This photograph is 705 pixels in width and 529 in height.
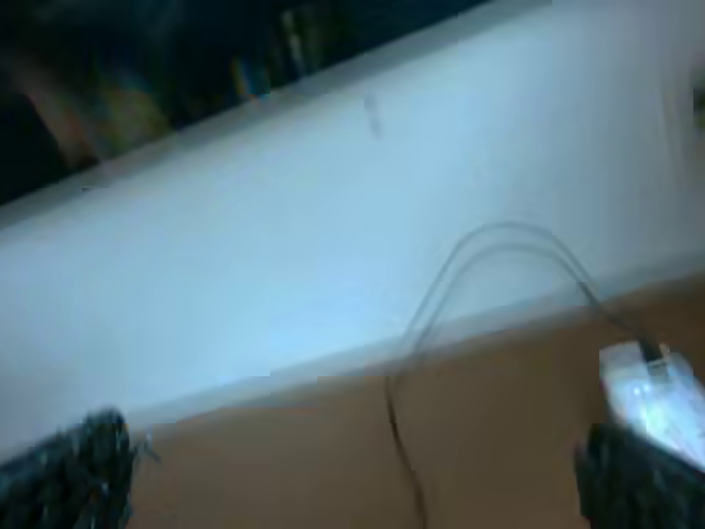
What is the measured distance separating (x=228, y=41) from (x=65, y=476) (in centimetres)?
61.9

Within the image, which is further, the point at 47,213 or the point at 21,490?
the point at 47,213

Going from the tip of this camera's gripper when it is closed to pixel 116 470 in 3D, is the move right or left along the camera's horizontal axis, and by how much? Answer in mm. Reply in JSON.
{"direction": "left", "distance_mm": 46}

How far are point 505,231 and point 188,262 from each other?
17.99 inches

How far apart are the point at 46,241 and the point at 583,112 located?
77.5cm

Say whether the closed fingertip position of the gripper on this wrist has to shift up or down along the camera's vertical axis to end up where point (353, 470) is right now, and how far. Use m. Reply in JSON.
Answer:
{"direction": "down", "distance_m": 0.196}

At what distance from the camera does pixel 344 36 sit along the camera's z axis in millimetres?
583

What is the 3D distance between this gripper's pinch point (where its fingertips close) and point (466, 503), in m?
0.41

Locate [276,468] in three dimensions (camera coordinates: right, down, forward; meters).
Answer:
(-0.093, 0.251, 0.588)

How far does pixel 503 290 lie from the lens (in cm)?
67.9

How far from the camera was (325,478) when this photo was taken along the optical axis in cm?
54.0

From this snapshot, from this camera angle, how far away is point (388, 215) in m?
0.66

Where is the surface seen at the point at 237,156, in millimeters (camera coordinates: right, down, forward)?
(-155, -146, 645)

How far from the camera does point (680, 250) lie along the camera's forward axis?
635 millimetres

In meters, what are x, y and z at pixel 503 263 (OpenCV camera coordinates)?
(0.211, -0.001, 0.666)

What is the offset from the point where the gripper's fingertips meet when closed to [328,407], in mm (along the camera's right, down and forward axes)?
(-35, 166, 573)

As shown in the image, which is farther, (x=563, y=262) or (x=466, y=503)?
(x=563, y=262)

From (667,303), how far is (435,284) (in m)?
0.30

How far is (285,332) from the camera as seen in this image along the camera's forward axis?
73.3cm

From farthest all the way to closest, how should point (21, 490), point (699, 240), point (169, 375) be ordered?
point (169, 375)
point (699, 240)
point (21, 490)

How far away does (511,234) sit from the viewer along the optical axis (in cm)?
65.0

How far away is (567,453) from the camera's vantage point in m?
0.45

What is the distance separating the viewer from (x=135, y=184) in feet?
2.20

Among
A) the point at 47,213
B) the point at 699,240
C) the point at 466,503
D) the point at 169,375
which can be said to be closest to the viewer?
the point at 466,503

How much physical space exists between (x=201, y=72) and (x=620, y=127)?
53.7 centimetres

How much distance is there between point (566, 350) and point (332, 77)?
450 mm
